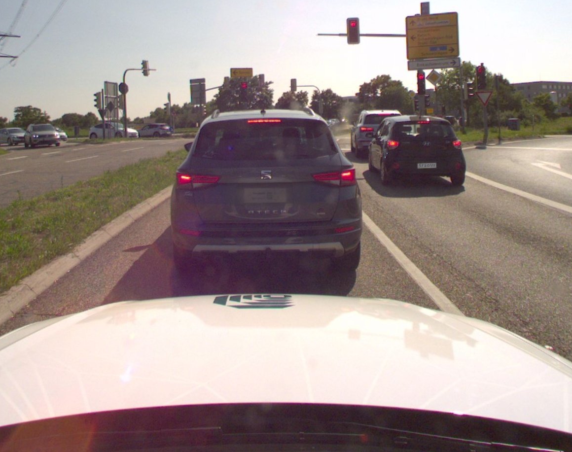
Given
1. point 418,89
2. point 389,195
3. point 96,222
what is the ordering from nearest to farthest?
point 96,222, point 389,195, point 418,89

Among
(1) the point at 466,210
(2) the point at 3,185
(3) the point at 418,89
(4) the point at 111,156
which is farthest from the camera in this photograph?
(3) the point at 418,89

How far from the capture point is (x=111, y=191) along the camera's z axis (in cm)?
868

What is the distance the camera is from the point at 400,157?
10.1 meters

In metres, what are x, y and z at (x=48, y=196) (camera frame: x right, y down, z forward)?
(-4.17, -0.49, 8.13)

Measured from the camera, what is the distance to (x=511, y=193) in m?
9.29

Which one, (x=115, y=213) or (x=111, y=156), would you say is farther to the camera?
(x=111, y=156)

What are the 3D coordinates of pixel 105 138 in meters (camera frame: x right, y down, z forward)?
(-12.50, -5.85, 31.70)

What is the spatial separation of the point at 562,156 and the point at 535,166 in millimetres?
3420

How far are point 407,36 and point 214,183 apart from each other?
2265 centimetres

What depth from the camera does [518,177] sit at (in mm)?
11328

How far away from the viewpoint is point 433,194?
29.9 ft

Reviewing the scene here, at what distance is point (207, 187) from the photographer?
414 cm

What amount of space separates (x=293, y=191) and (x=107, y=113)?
32246mm

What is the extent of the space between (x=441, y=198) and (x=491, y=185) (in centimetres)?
214

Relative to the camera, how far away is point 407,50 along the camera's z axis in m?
23.9

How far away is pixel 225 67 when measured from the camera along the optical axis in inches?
991

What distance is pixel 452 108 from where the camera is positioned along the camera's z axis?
65.6 meters

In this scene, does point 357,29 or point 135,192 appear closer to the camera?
point 135,192

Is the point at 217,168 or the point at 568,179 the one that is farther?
the point at 568,179

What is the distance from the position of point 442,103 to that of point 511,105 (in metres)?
11.1

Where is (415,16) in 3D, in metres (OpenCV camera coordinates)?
(6.59, -10.46, 23.29)

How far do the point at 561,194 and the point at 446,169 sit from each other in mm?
1978
